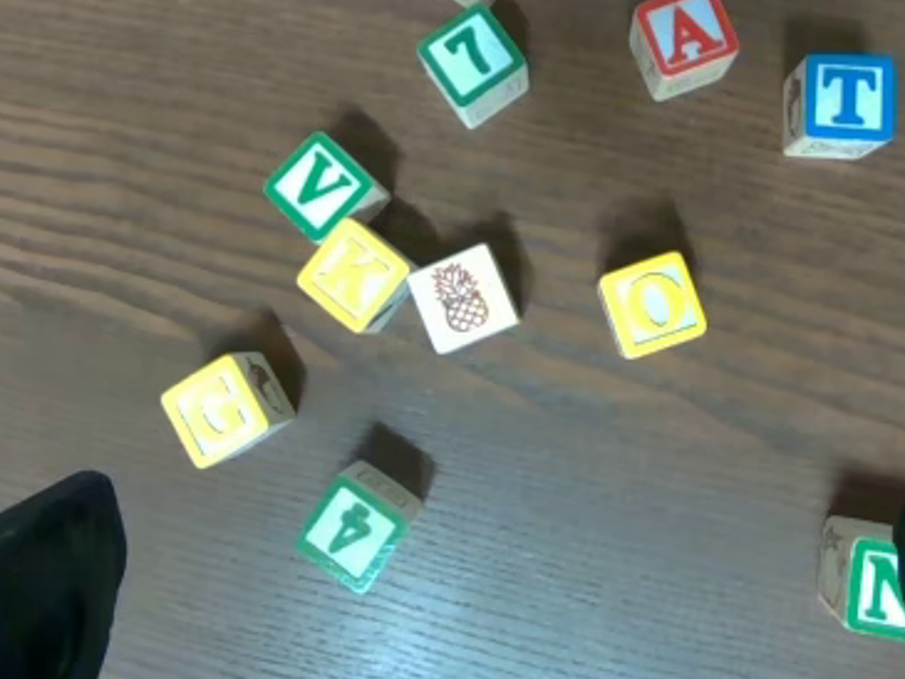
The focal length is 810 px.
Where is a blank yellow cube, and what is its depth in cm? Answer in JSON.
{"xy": [229, 407], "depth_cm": 28.0}
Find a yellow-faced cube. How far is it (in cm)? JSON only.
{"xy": [648, 293], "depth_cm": 27.5}
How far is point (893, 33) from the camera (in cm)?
31.0
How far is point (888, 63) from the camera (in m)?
0.28
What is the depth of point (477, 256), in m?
0.28
